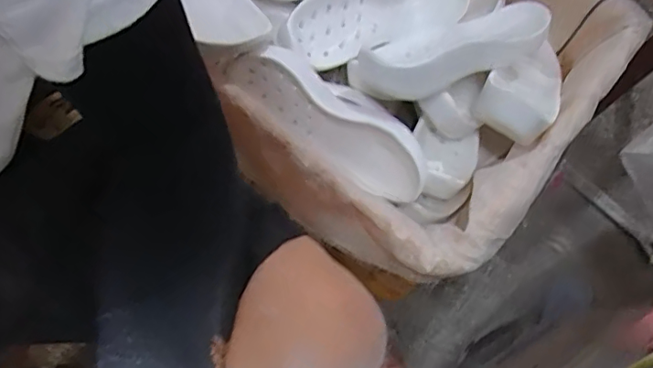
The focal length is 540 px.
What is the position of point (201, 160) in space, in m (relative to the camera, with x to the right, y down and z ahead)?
(-0.080, -0.015, 0.347)

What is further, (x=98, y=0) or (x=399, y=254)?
(x=399, y=254)

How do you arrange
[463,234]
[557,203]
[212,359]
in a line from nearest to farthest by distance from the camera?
1. [212,359]
2. [463,234]
3. [557,203]

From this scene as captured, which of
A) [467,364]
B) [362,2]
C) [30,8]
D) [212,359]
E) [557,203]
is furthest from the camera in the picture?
[557,203]

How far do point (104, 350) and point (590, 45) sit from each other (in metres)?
0.778

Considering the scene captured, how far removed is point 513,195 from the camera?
0.653m

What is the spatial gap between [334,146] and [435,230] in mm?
181

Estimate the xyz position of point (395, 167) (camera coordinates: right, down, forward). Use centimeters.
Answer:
(9.2, -2.1, 72.2)

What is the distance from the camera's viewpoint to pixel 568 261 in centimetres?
106.0

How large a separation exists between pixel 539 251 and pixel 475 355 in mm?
246

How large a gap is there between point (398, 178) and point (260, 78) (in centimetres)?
22.5

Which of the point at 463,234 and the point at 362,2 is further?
the point at 362,2

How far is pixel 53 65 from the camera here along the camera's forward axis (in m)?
0.251

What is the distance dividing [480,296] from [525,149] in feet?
1.362

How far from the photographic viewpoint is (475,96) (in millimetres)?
713

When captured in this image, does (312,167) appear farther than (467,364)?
No

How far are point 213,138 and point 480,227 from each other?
0.389 m

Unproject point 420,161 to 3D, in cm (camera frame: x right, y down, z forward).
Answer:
(12.2, -2.9, 70.5)

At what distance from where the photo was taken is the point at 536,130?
68.6 centimetres

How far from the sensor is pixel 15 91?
0.339 meters

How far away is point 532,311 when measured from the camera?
3.316ft

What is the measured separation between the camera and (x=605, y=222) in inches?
42.99

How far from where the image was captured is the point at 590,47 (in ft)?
2.627
